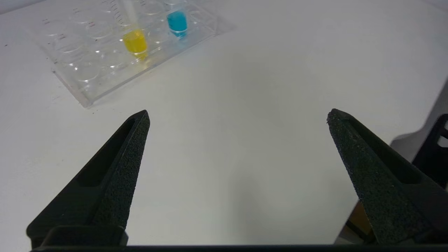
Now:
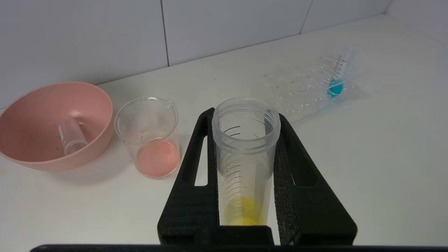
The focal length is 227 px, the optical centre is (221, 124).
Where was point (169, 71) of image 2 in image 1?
out of view
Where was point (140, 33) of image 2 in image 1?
out of view
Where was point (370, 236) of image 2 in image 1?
[219, 219]
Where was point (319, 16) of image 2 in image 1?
out of view
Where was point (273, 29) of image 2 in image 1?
out of view
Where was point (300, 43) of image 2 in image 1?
out of view
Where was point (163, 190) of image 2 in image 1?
out of view
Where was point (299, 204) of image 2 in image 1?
on the gripper
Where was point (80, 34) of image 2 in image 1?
out of view
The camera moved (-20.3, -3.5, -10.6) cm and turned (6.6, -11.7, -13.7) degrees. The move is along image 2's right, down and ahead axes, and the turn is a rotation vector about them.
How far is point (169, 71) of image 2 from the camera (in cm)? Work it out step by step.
Match in image 1: out of view, so can't triangulate
Depth ≈ 51.4 cm
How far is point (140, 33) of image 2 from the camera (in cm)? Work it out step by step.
Match in image 1: out of view, so can't triangulate
Depth ≈ 43.5 cm
